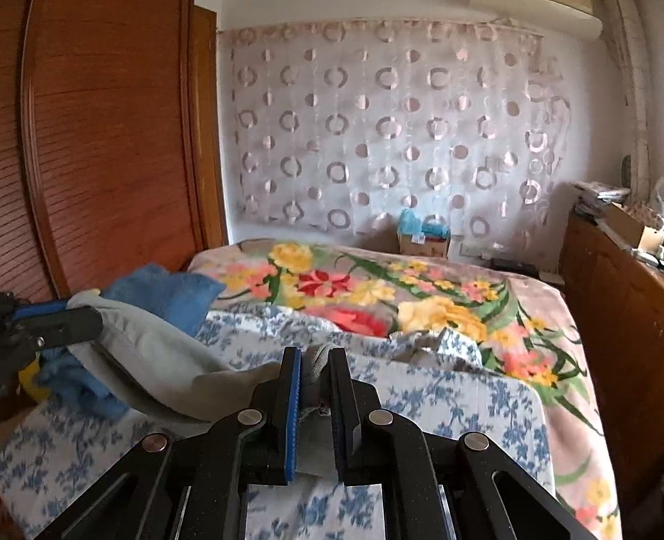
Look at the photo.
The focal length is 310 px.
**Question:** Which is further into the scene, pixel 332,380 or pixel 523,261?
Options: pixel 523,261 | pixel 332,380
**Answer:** pixel 523,261

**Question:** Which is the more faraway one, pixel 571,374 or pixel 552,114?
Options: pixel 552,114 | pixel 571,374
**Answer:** pixel 552,114

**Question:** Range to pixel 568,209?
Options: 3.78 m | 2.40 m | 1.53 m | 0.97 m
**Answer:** 1.53 m

